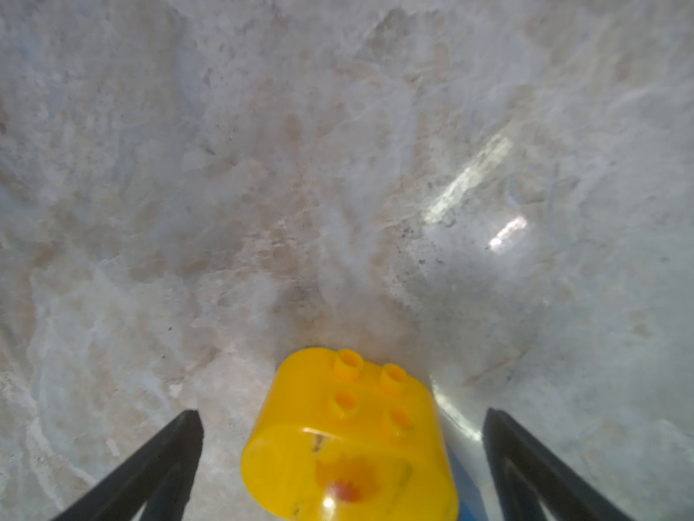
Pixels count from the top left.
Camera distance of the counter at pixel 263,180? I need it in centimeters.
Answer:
The distance from the camera to the counter at pixel 263,180 is 8.8cm.
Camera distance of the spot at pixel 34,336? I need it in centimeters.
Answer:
The distance from the camera to the spot at pixel 34,336 is 11.9cm.
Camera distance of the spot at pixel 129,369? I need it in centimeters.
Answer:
The distance from the camera to the spot at pixel 129,369 is 11.9cm.
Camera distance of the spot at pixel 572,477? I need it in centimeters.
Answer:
The distance from the camera to the spot at pixel 572,477 is 6.4cm.
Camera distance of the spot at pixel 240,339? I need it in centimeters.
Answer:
The distance from the camera to the spot at pixel 240,339 is 10.8cm.
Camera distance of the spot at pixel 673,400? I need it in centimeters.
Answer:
The distance from the camera to the spot at pixel 673,400 is 9.7cm.
